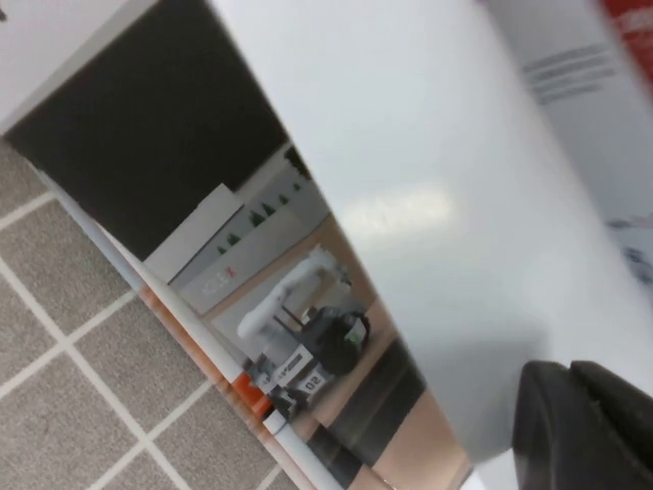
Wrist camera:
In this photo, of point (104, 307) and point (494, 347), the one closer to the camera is point (494, 347).
